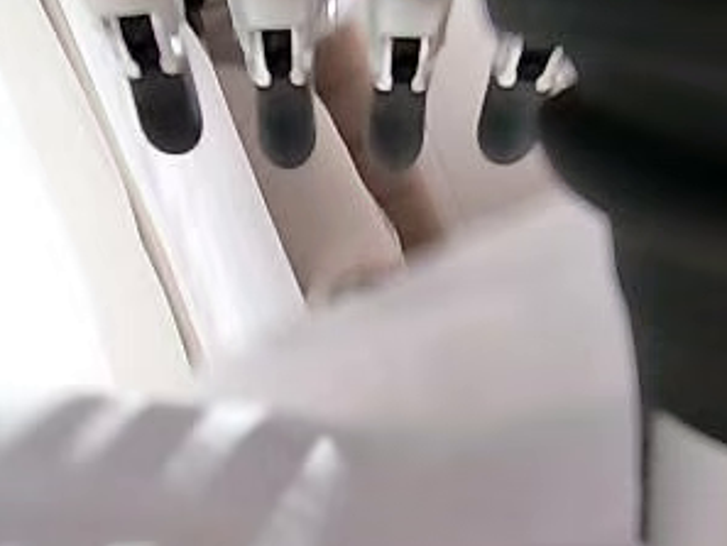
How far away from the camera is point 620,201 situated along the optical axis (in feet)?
0.24

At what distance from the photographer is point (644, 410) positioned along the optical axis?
0.09 metres

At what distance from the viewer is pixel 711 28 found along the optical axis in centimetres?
5.9

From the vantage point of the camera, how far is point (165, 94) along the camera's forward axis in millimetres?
175

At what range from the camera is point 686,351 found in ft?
0.24

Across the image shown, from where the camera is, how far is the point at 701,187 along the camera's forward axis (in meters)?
0.07

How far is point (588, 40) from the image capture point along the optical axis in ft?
0.22
